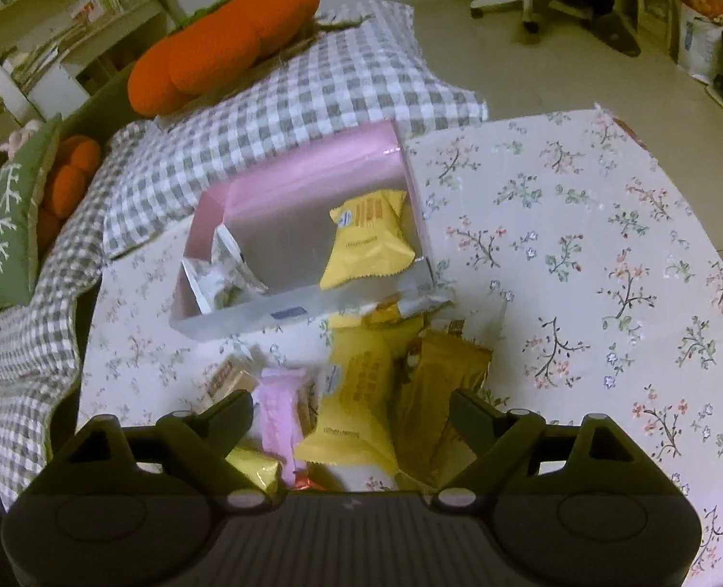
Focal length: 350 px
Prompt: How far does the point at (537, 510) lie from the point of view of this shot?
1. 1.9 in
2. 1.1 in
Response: 1. 1.9 in

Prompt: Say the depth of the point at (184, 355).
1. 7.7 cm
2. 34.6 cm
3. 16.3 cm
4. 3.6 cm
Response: 2. 34.6 cm

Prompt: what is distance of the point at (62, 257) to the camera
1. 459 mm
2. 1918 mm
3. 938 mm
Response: 1. 459 mm

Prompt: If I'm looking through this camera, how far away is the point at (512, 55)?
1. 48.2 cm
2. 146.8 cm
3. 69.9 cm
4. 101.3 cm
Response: 4. 101.3 cm

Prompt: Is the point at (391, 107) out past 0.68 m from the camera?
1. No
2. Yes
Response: 1. No

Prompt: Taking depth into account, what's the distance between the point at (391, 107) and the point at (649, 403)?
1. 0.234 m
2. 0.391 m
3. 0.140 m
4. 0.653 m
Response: 2. 0.391 m

